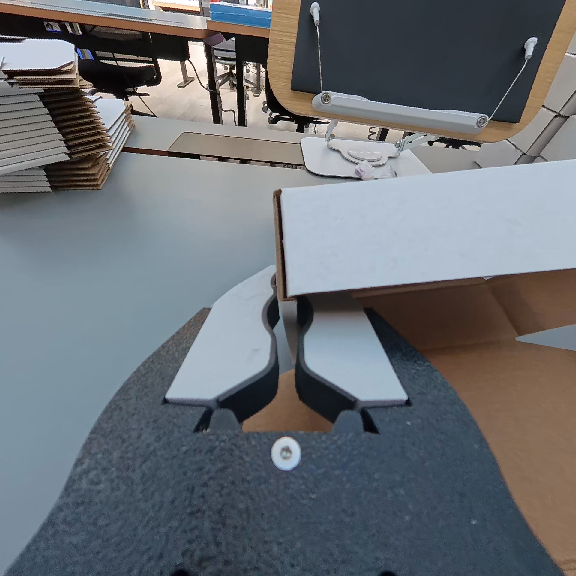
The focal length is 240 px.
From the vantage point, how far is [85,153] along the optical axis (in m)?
0.292

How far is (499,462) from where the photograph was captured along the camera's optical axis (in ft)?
0.446

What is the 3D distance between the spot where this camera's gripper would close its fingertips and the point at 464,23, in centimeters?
37.0

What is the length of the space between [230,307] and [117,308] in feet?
0.525

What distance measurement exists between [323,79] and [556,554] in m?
0.429

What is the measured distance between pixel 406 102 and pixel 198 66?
5.283 m

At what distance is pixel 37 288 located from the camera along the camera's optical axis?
0.206m

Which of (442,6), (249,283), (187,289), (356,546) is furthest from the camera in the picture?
(442,6)

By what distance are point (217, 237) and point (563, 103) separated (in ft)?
1.652

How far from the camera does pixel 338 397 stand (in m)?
0.065

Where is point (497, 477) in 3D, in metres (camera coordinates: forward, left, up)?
(0.049, -0.043, -0.039)

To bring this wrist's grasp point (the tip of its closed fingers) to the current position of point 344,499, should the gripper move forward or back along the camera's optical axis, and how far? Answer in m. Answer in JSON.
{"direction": "back", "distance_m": 0.100}

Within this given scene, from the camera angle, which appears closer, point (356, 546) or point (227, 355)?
point (356, 546)

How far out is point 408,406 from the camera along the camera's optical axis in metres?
0.062

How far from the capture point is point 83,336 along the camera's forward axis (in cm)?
18.2

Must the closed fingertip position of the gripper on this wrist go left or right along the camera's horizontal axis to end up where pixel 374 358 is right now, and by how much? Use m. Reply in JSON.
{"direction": "right", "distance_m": 0.027}

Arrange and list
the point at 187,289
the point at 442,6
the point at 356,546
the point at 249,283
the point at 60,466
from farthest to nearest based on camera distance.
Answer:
the point at 442,6
the point at 187,289
the point at 60,466
the point at 249,283
the point at 356,546

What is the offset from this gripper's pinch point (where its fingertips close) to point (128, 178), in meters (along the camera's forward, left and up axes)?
(0.191, 0.220, 0.141)

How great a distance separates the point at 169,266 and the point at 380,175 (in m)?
0.359

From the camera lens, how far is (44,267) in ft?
0.724

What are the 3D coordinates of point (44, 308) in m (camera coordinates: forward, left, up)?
(0.194, 0.196, -0.017)

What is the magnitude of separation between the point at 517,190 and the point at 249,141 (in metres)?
0.469

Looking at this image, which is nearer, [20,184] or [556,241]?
[556,241]

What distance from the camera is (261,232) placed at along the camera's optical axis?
0.932 ft

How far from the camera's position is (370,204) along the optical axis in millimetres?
93

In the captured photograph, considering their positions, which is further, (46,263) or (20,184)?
(20,184)

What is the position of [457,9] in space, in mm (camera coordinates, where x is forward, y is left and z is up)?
(267, -187, 307)
